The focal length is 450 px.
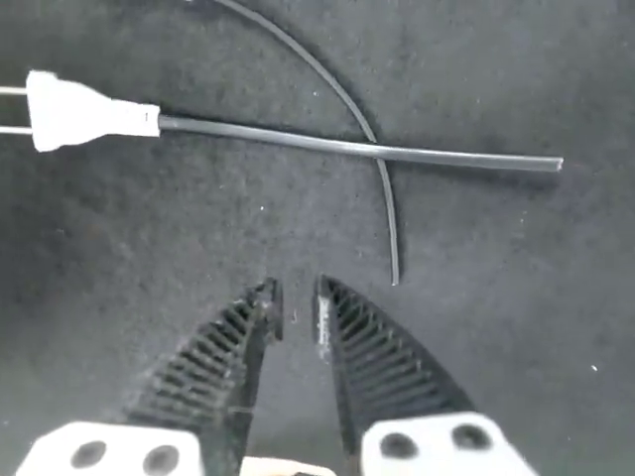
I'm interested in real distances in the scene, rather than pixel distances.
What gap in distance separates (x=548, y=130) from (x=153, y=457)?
154 millimetres

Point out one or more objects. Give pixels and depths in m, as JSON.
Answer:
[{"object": "corded plug", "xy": [90, 111], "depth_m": 0.154}]

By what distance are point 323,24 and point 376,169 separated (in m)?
0.05

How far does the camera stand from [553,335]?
0.19m

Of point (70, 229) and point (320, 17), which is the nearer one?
point (320, 17)

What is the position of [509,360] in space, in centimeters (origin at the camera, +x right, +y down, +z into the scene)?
(8.5, 5.5, 19.4)

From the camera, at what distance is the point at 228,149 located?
16.2 cm

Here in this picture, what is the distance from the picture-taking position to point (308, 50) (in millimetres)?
149

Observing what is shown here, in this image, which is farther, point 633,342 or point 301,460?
point 301,460

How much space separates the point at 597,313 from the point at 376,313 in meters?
0.12

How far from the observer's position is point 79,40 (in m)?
0.15

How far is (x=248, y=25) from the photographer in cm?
14.7

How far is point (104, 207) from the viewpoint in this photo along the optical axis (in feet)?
0.56

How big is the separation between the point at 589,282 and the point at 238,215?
0.14 metres

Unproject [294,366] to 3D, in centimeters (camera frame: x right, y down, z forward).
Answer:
(-0.8, 5.9, 19.7)

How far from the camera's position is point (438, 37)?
14.7cm

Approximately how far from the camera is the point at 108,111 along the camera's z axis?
0.15 meters

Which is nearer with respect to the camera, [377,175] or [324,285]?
[324,285]
